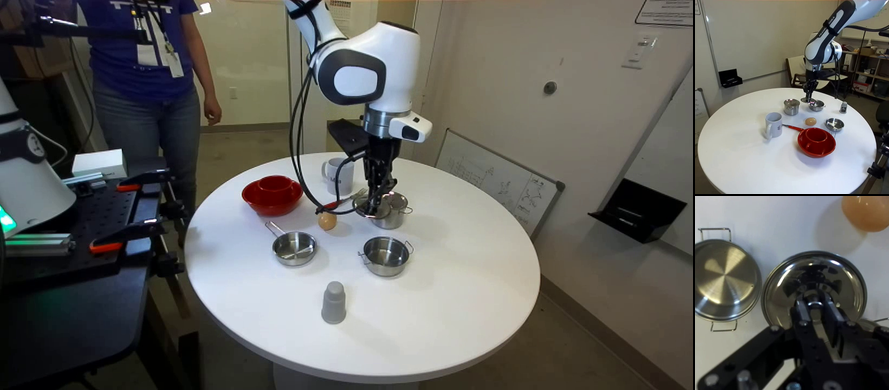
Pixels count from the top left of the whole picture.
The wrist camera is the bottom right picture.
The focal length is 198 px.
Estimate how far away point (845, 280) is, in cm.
17.4
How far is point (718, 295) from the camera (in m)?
0.257
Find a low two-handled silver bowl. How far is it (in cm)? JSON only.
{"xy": [718, 279], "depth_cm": 25.1}
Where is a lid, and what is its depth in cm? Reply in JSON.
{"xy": [778, 298], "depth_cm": 18.1}
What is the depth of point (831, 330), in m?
0.140
